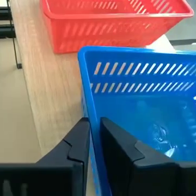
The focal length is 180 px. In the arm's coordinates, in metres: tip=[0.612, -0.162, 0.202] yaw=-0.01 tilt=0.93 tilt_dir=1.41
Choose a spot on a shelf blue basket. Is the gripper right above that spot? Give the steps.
Shelf blue basket: pixel (169, 109)
Where the gripper would land: (64, 176)
Offset right in the image ≈ 0.090 m
Offset up in the image ≈ 0.046 m
Image right, in the arm's axes = (cos(yaw), sin(yaw)) = (cos(-0.01), sin(-0.01)) = (1.000, -0.010)
Image up, in the arm's axes = (-sin(yaw), cos(yaw)) = (0.010, 1.000)
Move = offset right × image right + offset up × image up = 0.090 × (1.000, -0.010) + 0.046 × (0.010, 1.000) = (0.090, 0.045) m
Target = tip + move = (0.612, -0.162) + (0.090, 0.045) = (0.702, -0.117) m
Distance to move = √(0.090² + 0.045²) = 0.101 m
Lined up (within 0.02 m)? 0.101 ≥ 0.02, so no
